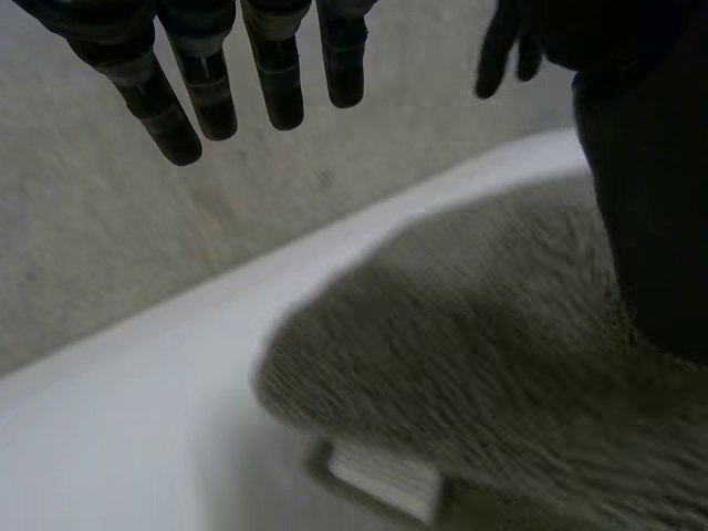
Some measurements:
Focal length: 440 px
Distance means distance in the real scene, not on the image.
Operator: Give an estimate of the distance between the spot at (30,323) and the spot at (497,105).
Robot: 85.5 cm
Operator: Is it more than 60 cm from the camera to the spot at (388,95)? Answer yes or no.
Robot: Yes
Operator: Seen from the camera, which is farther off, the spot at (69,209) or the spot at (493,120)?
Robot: The spot at (493,120)
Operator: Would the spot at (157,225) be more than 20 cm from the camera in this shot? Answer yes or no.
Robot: Yes
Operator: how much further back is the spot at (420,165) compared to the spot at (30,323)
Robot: 25.6 cm
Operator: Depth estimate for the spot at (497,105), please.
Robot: 86.1 cm
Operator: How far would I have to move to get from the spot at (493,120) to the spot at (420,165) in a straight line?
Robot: 20.4 cm
